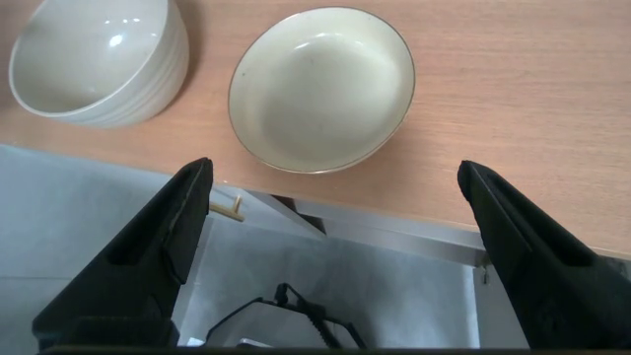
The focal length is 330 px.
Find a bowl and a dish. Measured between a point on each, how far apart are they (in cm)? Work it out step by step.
Bowl: at (94, 59), depth ~ 30.7 cm
Dish: at (320, 84), depth ~ 28.2 cm
Difference across the image ~ 21.8 cm
Depth difference = 30.7 - 28.2 = 2.5 cm
Distance = sqrt(difference across the image**2 + depth difference**2) = sqrt(21.8**2 + 2.5**2) = 21.9 cm
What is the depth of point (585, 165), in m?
0.218
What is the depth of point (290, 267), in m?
1.015
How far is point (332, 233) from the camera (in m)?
0.955
